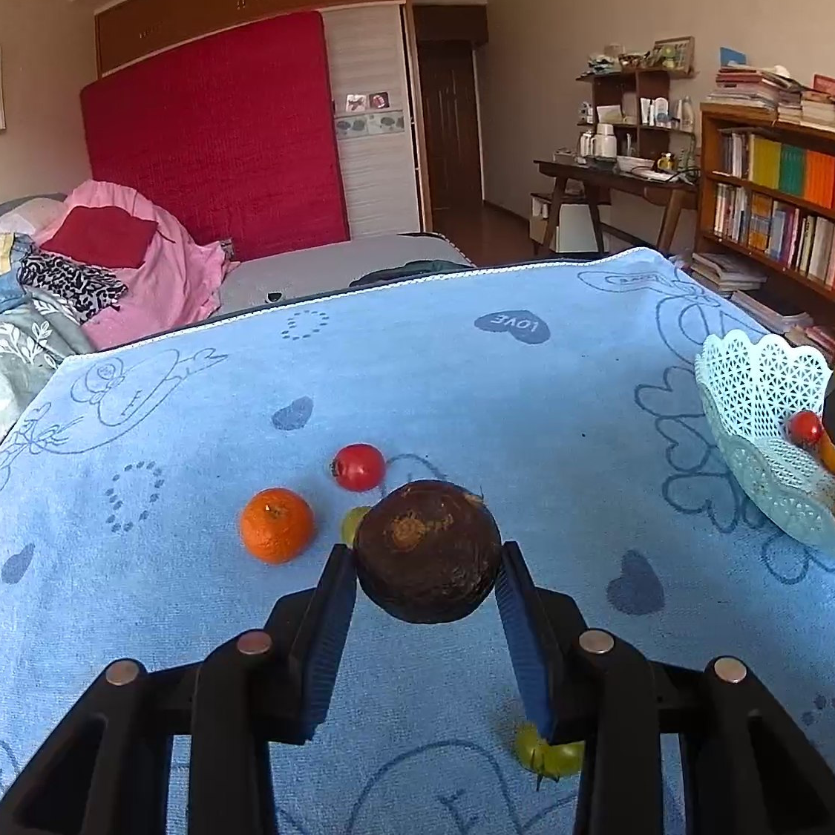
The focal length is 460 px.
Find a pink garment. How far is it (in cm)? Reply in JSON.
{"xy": [176, 285], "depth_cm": 142.3}
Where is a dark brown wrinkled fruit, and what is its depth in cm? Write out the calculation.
Location: (427, 546)
Opposite edges: (355, 551), (499, 551)
Span in the image = 499 − 355 = 144 px
Actual span ≈ 3.7 cm
Distance = focal length × actual span / span in the image = 460 × 3.7 / 144 = 11.8 cm
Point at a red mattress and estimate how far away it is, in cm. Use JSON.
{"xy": [221, 128], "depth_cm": 224.9}
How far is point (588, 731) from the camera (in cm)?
6.4
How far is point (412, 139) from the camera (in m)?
2.88
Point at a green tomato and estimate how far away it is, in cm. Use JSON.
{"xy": [560, 761], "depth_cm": 12.7}
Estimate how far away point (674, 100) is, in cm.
154.4
